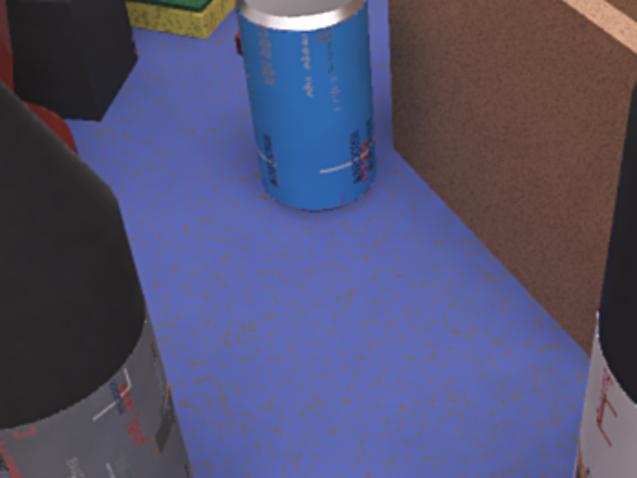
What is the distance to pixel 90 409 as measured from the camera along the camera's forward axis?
0.987ft

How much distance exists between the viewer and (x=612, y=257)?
268 mm

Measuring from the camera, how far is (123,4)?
0.68 metres

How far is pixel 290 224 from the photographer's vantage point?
57.4 centimetres

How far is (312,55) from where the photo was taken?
1.667 ft

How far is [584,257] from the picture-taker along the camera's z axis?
457 mm

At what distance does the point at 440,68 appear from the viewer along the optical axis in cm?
52.3

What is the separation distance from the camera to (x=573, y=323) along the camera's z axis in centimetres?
48.8

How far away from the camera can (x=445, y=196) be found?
1.879ft
